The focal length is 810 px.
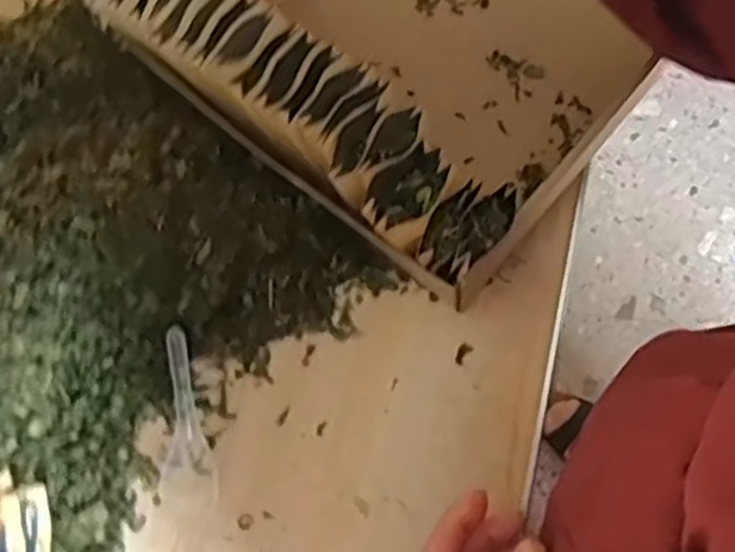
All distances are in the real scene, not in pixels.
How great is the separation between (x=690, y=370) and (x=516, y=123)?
0.705 ft

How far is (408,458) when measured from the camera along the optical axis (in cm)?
48.5

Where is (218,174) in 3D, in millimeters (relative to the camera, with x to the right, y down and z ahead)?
(-90, -62, 496)

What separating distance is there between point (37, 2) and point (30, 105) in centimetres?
9.0

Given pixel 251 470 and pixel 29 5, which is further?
pixel 29 5

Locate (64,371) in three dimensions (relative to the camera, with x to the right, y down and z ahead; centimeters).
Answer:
(-17.1, 5.3, 47.8)

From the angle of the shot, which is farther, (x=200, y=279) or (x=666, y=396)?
(x=200, y=279)

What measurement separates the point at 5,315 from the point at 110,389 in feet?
0.290

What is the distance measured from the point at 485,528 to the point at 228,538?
0.518 ft

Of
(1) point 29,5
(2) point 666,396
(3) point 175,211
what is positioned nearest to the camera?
(2) point 666,396

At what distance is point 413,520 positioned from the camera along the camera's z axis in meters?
0.479

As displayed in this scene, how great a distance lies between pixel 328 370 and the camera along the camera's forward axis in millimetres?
502

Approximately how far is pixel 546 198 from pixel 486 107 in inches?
2.83

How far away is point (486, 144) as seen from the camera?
0.514 metres

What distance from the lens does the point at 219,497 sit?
1.613ft

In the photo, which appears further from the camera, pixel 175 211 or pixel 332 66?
pixel 175 211

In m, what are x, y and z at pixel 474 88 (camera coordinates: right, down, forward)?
(0.071, -0.123, 0.523)

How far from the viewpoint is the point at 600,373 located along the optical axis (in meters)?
1.215

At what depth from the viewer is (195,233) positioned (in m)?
0.474

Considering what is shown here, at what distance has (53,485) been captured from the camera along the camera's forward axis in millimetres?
486

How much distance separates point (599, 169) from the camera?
1.249 m

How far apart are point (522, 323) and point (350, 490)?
0.142 meters

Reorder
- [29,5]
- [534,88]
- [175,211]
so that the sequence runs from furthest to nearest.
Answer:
[29,5] > [534,88] > [175,211]
